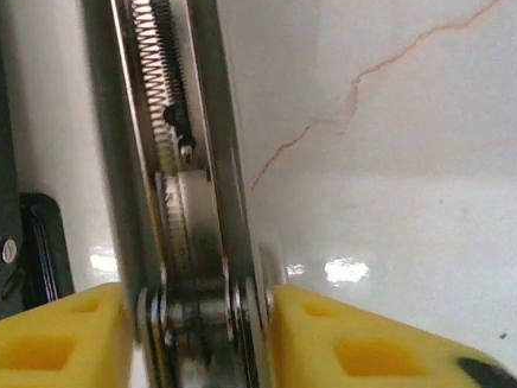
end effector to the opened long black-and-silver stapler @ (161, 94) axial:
1.3 cm
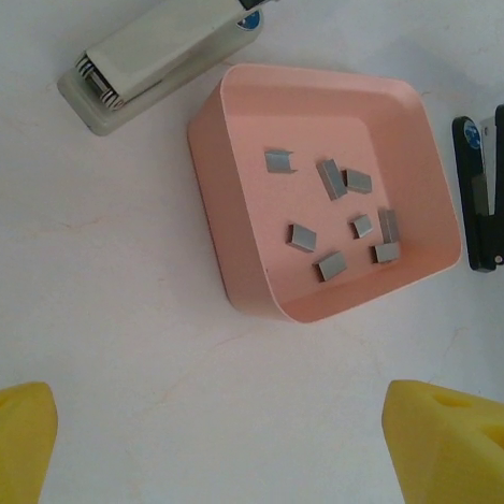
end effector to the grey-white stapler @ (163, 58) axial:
13.3 cm
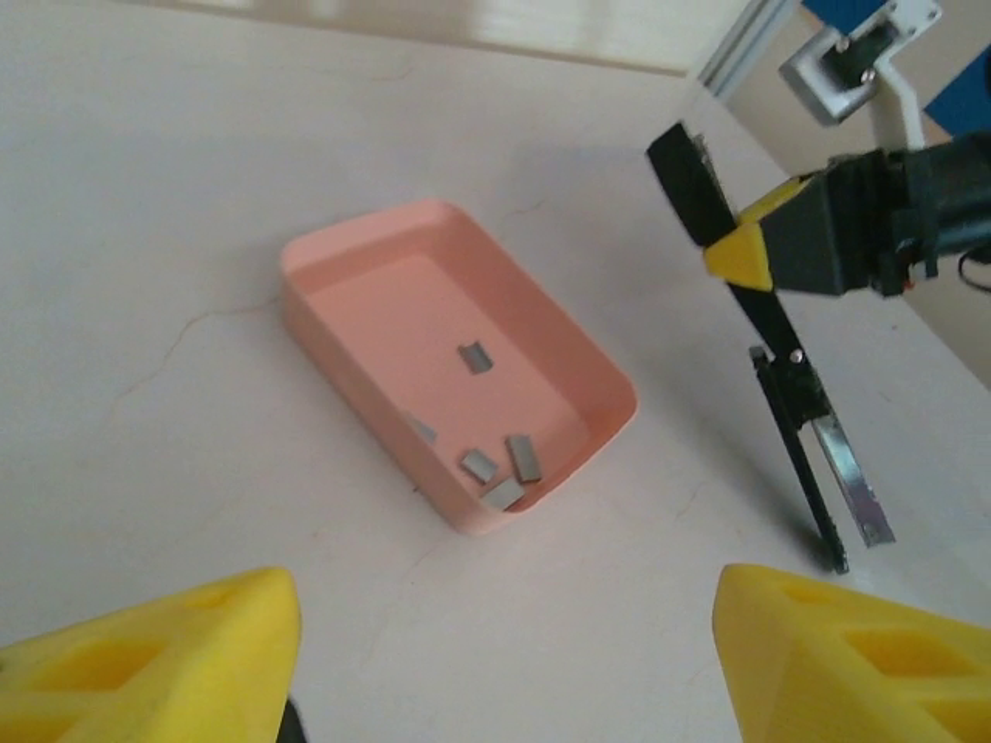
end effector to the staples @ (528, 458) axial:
21.1 cm
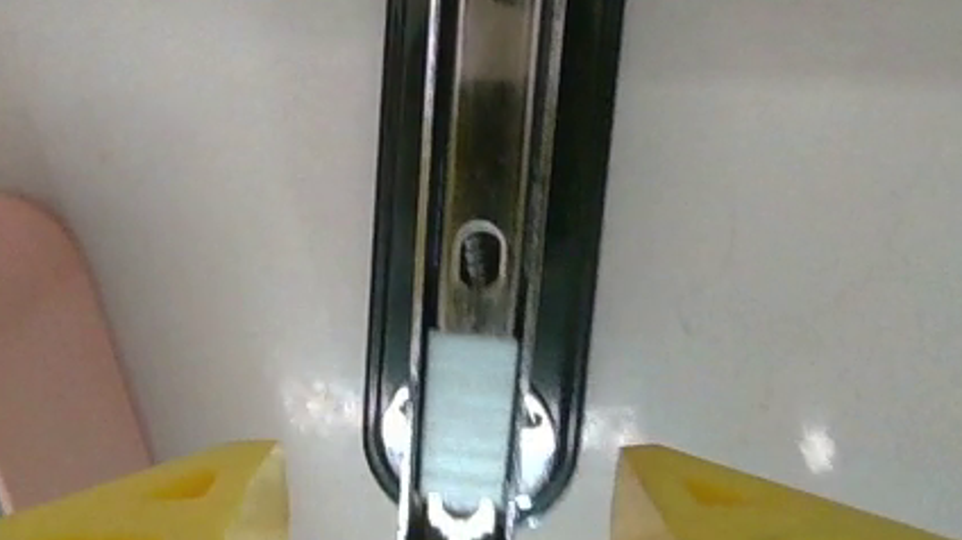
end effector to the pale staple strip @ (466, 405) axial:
2.2 cm
